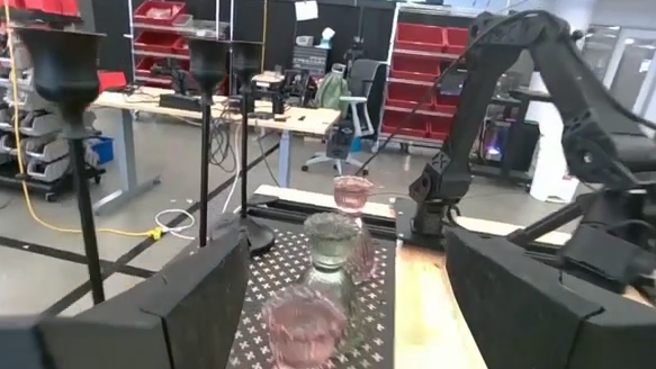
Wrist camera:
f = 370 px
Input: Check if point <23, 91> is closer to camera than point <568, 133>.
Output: no
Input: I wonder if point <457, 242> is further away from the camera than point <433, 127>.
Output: no
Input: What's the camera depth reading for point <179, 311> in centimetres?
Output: 6 cm or so.
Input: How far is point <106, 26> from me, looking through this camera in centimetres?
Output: Estimated at 455 cm.
